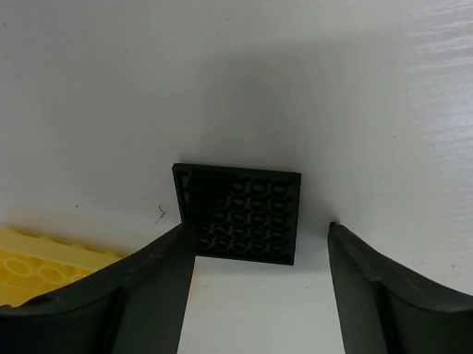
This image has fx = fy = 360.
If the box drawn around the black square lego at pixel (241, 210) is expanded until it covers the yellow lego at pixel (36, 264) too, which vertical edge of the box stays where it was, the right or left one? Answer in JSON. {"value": "right"}
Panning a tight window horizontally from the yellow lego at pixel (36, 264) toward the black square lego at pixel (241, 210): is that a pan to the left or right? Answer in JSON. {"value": "right"}
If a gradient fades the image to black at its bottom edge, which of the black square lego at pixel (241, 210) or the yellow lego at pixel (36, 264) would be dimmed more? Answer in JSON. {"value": "the yellow lego"}
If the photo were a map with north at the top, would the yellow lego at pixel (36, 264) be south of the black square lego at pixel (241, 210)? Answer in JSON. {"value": "yes"}
